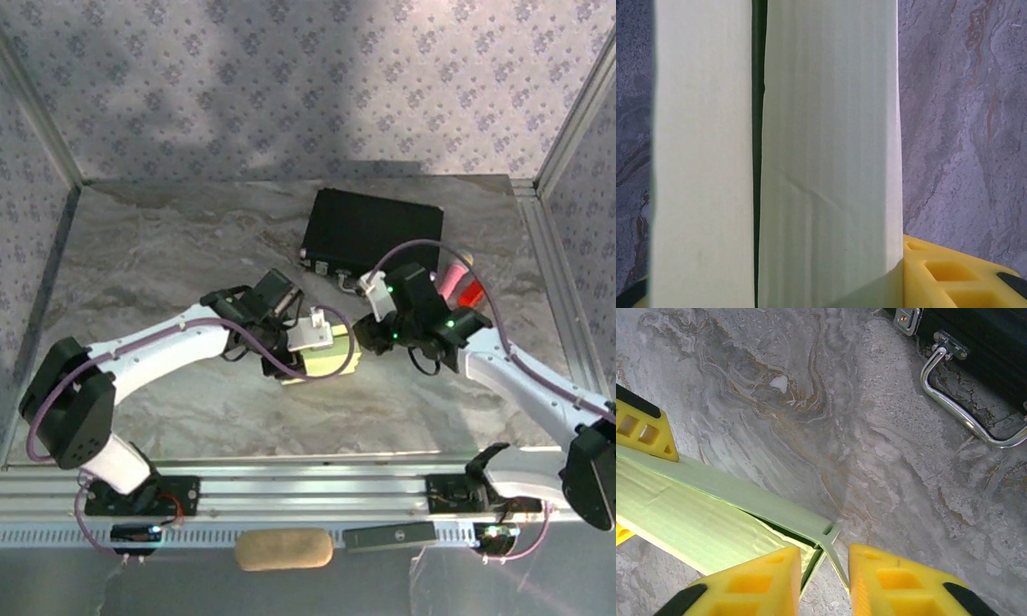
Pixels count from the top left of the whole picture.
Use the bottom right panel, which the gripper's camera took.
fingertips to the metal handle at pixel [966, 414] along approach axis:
0.147 meters
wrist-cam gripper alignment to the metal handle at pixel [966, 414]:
Right by 0.127 meters, then up by 0.017 meters
